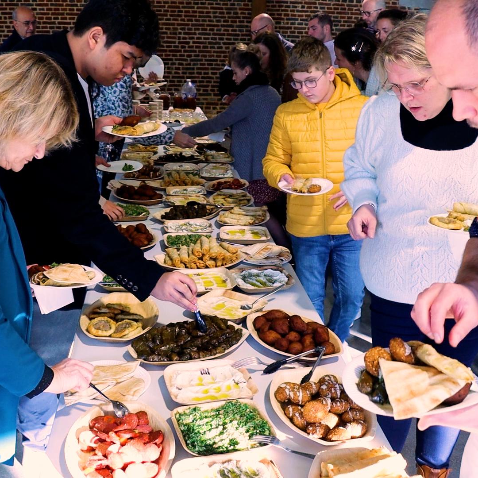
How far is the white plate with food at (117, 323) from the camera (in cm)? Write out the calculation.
Edge pixels: (80, 316), (158, 316)
True size ≈ 26.2 cm
Size in pixels = 158 − 80 = 78 px
Focal length ≈ 620 px
Distance = focal length × true size ÷ size in pixels = 620 × 26.2 ÷ 78 = 208.3 cm
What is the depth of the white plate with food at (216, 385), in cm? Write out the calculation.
Edge pixels: (166, 386), (250, 376)
True size ≈ 24.0 cm
Size in pixels = √((250 − 166)² + (386 − 376)²) = 85 px
Distance = focal length × true size ÷ size in pixels = 620 × 24.0 ÷ 85 = 175.1 cm
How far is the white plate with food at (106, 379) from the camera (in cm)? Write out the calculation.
Edge pixels: (65, 393), (148, 387)
True size ≈ 22.8 cm
Size in pixels = √((148 − 65)² + (393 − 387)²) = 83 px
Distance = focal length × true size ÷ size in pixels = 620 × 22.8 ÷ 83 = 170.3 cm
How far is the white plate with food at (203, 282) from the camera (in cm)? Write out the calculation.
Edge pixels: (178, 270), (235, 285)
True size ≈ 23.6 cm
Size in pixels = √((235 − 178)² + (285 − 270)²) = 59 px
Distance = focal length × true size ÷ size in pixels = 620 × 23.6 ÷ 59 = 248.0 cm
